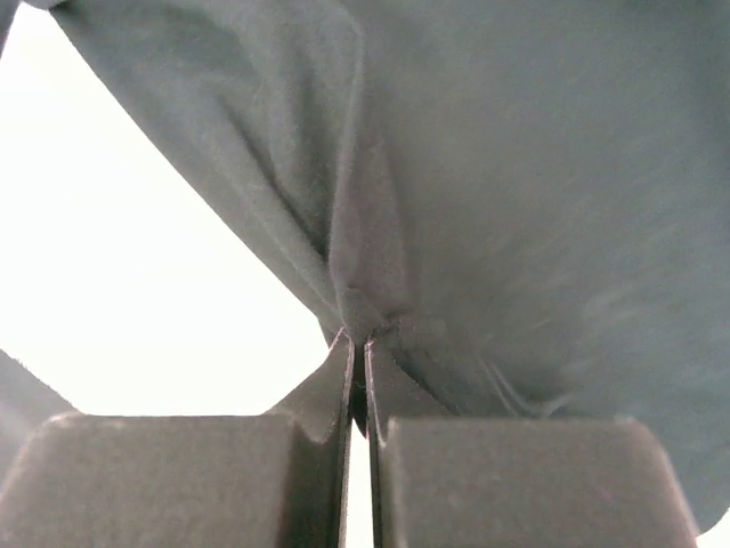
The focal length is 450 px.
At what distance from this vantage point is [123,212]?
25.7cm

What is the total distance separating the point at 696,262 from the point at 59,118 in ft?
1.073

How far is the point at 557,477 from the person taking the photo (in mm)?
31

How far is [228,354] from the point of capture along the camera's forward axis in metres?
0.250

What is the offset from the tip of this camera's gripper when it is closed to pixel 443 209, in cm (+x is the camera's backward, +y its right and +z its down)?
(-3.2, 3.3, -4.7)

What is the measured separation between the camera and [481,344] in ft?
0.608

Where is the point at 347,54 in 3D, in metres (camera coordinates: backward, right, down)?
(-0.169, -0.007, -0.085)

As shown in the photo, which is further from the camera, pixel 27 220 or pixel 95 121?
pixel 27 220

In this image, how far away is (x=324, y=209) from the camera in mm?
169

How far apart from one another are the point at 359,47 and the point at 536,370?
0.476 feet

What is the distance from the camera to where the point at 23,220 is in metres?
0.280

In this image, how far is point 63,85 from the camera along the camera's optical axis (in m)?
0.256

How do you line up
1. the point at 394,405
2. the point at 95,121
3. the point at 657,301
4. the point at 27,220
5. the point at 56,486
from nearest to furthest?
the point at 56,486, the point at 394,405, the point at 657,301, the point at 95,121, the point at 27,220

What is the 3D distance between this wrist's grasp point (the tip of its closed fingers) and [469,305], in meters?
0.057

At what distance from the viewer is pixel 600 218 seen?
16.9 cm

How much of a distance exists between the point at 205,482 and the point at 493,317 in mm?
165

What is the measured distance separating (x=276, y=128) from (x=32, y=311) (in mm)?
235

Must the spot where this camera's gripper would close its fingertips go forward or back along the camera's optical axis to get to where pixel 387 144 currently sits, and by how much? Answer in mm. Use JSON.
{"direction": "forward", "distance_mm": 28}

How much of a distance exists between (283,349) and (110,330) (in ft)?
0.386

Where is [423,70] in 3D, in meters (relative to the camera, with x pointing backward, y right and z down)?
(-0.171, 0.022, -0.080)

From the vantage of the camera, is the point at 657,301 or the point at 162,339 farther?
the point at 162,339

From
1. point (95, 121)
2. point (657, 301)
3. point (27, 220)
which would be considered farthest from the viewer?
point (27, 220)

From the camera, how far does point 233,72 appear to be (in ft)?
0.549

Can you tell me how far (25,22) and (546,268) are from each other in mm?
314

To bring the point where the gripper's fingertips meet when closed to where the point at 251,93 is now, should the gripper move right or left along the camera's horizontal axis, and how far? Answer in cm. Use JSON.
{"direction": "left", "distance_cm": 4.1}

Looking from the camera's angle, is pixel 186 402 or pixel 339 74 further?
pixel 186 402

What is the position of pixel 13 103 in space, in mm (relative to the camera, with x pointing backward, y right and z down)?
(-268, -213, -106)
